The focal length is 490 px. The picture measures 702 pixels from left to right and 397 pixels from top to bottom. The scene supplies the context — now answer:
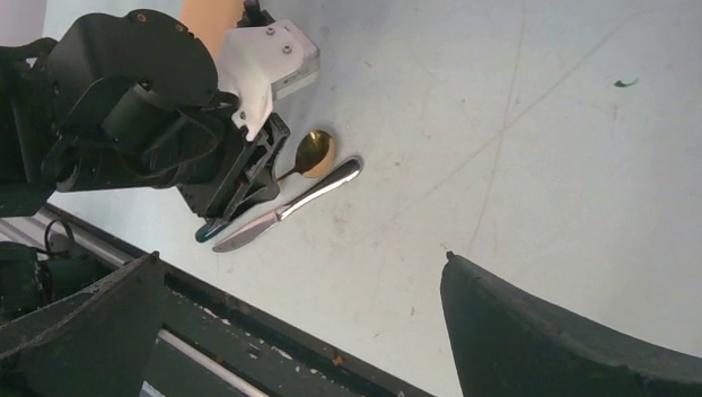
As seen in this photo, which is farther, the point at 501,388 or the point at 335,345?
the point at 335,345

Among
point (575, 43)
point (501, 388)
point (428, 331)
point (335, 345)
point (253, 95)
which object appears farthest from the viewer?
point (335, 345)

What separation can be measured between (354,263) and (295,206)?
0.256 ft

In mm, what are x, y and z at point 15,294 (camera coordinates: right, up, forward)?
(-353, -101, 475)

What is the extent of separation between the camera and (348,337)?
41.9 cm

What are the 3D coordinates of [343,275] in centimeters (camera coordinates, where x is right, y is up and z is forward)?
(-0.7, -6.7, 42.3)

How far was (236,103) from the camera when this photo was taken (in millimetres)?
305

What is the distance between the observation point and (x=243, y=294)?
18.78 inches

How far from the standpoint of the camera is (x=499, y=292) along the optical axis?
0.372ft

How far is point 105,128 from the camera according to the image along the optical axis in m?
0.231

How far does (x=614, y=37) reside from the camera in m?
0.333

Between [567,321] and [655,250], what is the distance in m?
0.265

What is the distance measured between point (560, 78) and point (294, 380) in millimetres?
332

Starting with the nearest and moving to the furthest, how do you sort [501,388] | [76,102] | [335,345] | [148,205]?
[501,388]
[76,102]
[335,345]
[148,205]

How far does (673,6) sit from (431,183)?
186 mm

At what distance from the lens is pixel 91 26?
20.6 cm

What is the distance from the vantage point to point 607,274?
0.329m

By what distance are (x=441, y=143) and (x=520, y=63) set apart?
7.8 cm

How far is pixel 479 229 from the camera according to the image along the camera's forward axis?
0.369 meters

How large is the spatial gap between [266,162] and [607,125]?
9.20 inches

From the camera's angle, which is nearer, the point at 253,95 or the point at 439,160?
the point at 253,95

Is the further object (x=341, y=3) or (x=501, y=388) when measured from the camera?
(x=341, y=3)

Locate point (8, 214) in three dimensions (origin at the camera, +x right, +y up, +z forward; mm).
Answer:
(-179, -8, 237)
